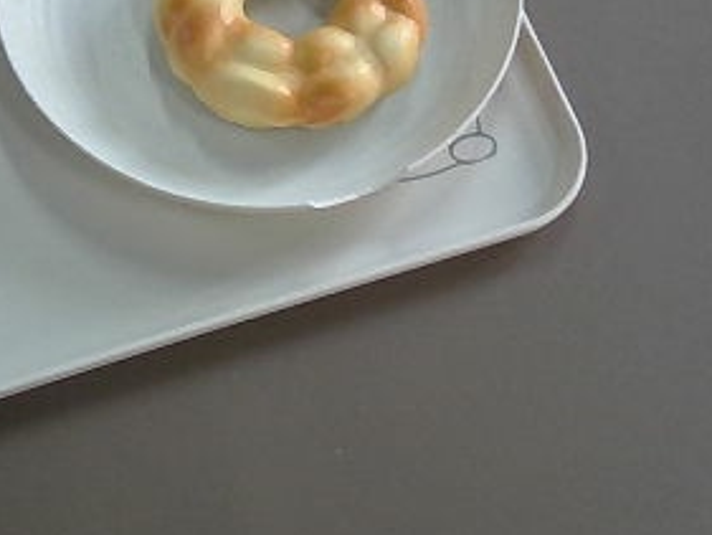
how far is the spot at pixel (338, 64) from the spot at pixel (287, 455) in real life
Straight line: 5.4 inches.
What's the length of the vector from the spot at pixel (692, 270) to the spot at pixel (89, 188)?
Approximately 8.7 inches.
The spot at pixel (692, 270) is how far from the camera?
The camera is 16.8 inches from the spot at pixel (692, 270).
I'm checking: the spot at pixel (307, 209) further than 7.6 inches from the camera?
yes
